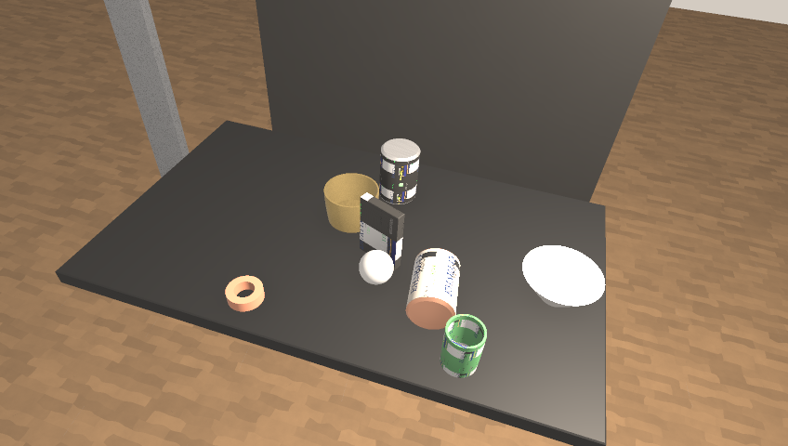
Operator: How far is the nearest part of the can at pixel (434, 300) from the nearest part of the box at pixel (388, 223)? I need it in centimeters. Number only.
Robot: 3.1
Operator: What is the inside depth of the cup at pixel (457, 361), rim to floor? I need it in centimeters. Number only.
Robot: 7.1
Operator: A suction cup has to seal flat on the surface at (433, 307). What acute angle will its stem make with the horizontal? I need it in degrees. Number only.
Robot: 1
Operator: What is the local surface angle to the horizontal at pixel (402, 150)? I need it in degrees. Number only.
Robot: 0
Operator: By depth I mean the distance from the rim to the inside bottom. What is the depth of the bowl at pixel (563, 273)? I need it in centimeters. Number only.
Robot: 5.1
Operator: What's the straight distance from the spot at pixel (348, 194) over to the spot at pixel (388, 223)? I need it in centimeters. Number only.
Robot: 19.9
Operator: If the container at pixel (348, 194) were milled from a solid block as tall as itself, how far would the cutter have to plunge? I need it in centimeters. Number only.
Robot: 5.8
